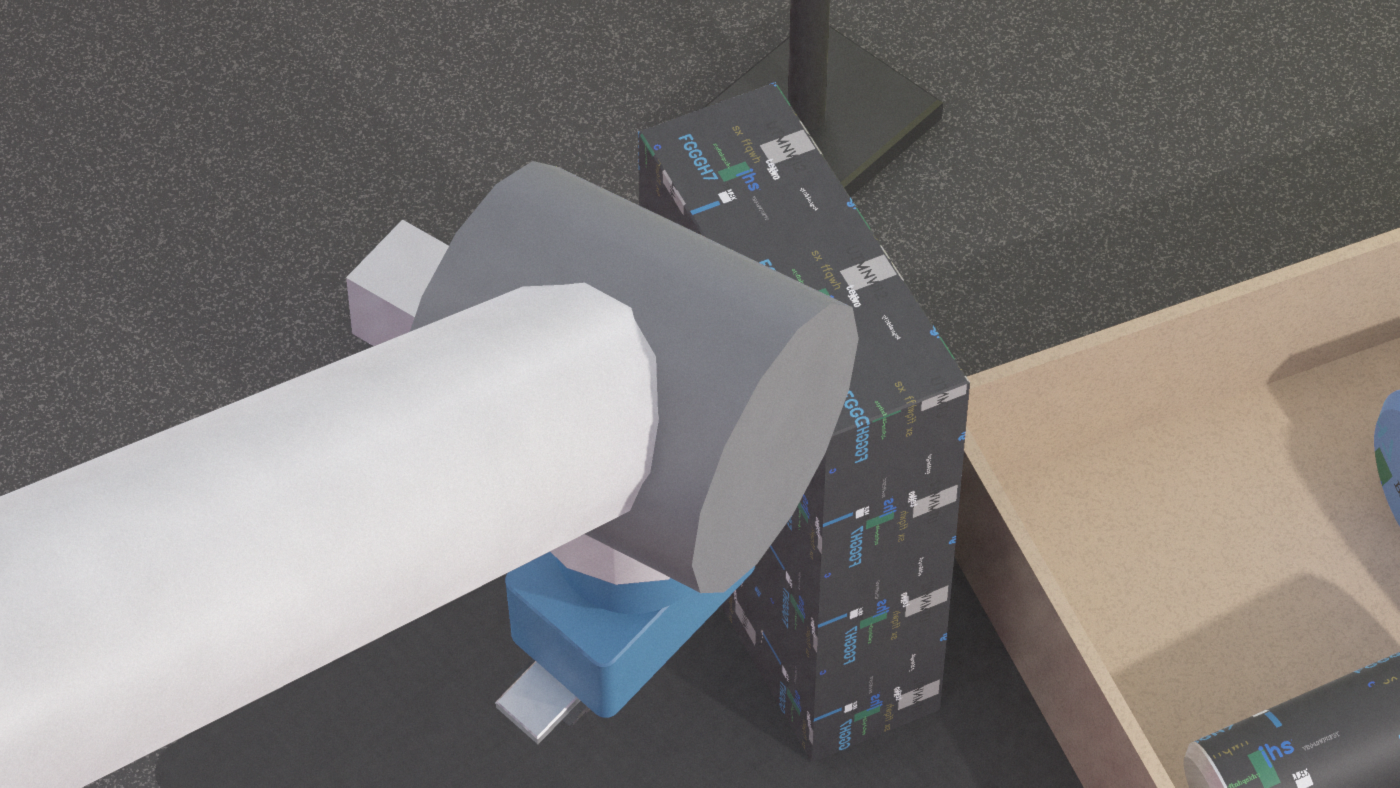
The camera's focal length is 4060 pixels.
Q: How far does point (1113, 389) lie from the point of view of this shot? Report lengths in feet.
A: About 6 feet.
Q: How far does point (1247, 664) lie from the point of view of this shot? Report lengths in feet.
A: About 5 feet.
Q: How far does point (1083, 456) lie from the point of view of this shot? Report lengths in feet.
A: About 6 feet.
